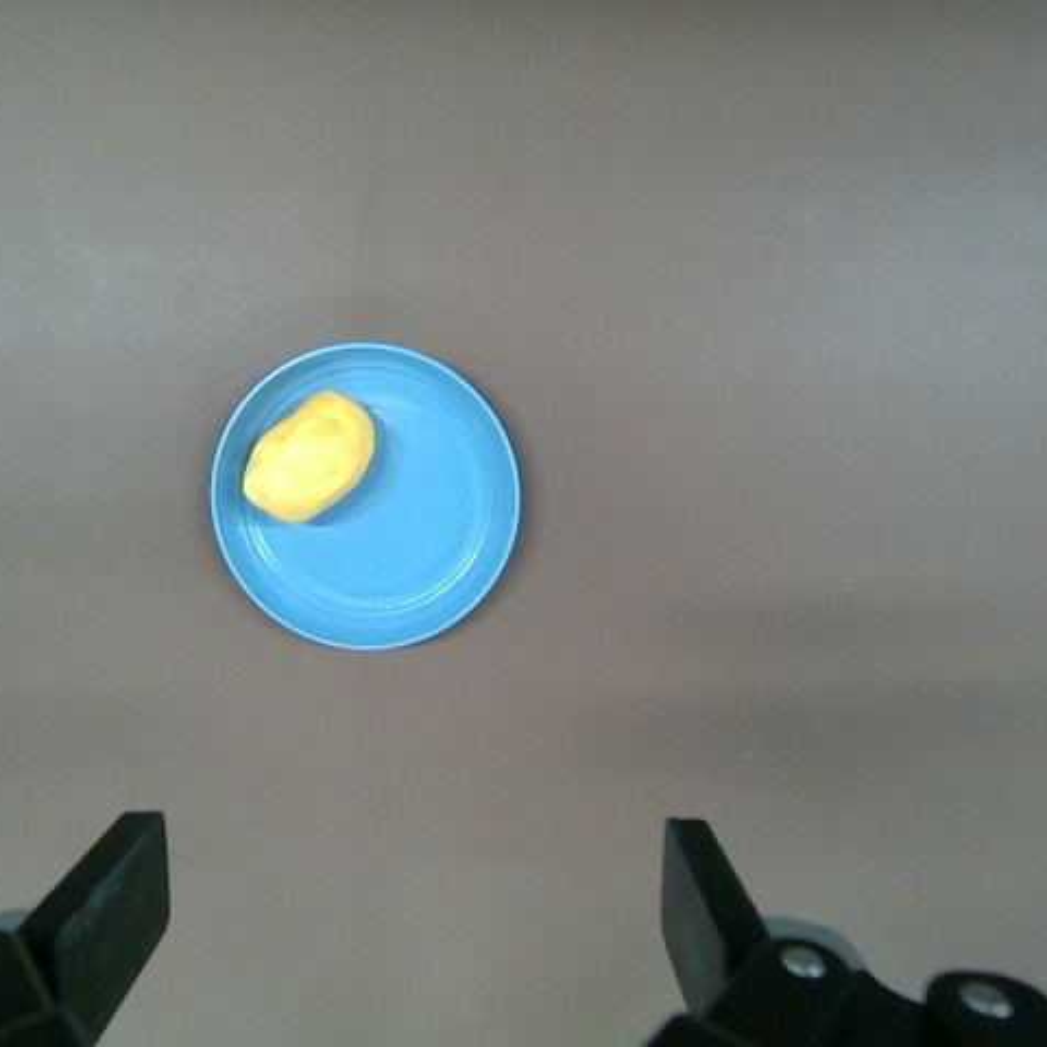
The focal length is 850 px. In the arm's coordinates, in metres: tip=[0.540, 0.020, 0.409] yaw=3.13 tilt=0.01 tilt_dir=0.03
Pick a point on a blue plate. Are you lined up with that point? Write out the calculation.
Blue plate: at (402, 557)
Where the gripper would land: (461, 546)
Offset right in the picture ≈ -0.039 m
Offset up in the picture ≈ -0.007 m
Picture right, in the arm's axes = (cos(yaw), sin(yaw)) = (cos(3.13), sin(3.13)) = (-1.000, 0.012)
Picture up, in the arm's axes = (-sin(yaw), cos(yaw)) = (-0.012, -1.000)
Move = offset right × picture right + offset up × picture up = -0.039 × (-1.000, 0.012) + (-0.007) × (-0.012, -1.000) = (0.039, 0.007) m
Target = tip + move = (0.540, 0.020) + (0.039, 0.007) = (0.579, 0.027) m
Distance to move = √(0.039² + 0.007²) = 0.040 m
Lined up (within 0.02 m)? 0.040 ≥ 0.02, so no
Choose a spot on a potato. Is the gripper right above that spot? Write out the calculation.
Potato: at (310, 459)
Where the gripper would land: (461, 546)
Offset right in the picture ≈ -0.090 m
Offset up in the picture ≈ 0.061 m
Picture right, in the arm's axes = (cos(yaw), sin(yaw)) = (cos(3.13), sin(3.13)) = (-1.000, 0.012)
Picture up, in the arm's axes = (-sin(yaw), cos(yaw)) = (-0.012, -1.000)
Move = offset right × picture right + offset up × picture up = -0.090 × (-1.000, 0.012) + 0.061 × (-0.012, -1.000) = (0.089, -0.062) m
Target = tip + move = (0.540, 0.020) + (0.089, -0.062) = (0.629, -0.042) m
Distance to move = √(0.089² + (-0.062)²) = 0.108 m
Lined up (within 0.02 m)? 0.108 ≥ 0.02, so no
